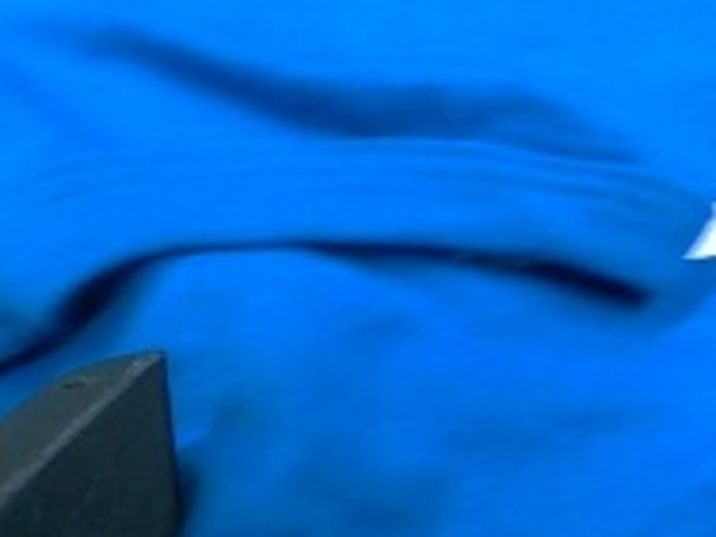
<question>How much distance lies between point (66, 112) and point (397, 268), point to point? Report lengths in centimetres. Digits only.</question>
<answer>4.7</answer>
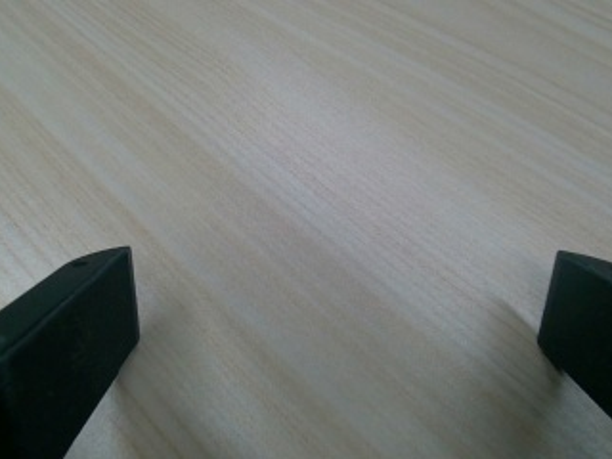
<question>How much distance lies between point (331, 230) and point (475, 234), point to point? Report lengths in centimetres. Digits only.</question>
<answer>3.7</answer>
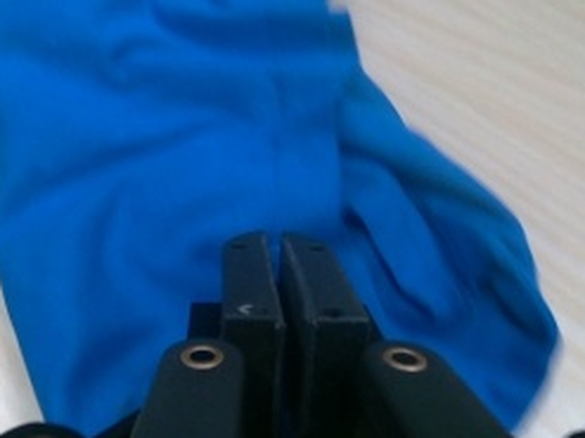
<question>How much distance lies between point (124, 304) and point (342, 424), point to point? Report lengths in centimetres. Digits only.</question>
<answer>7.5</answer>
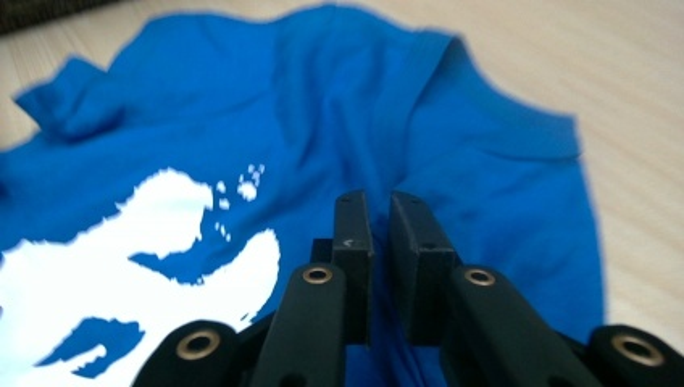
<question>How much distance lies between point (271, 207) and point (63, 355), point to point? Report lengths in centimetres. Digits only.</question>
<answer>6.6</answer>
